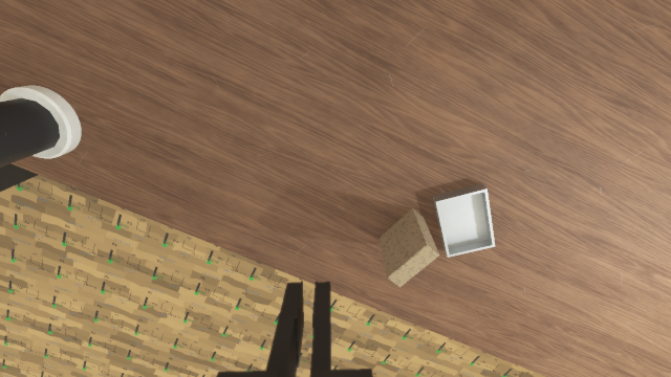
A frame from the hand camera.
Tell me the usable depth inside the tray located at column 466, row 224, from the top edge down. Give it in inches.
0.6
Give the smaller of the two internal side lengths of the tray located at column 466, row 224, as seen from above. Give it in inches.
2.4
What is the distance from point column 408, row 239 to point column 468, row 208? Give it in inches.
4.2
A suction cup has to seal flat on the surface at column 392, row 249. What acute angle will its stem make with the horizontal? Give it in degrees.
0
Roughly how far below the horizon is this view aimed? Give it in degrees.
65
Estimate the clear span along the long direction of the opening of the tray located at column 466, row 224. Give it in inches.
3.4
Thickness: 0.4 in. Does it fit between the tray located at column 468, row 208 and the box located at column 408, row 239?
yes
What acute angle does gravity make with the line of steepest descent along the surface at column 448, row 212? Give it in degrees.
90
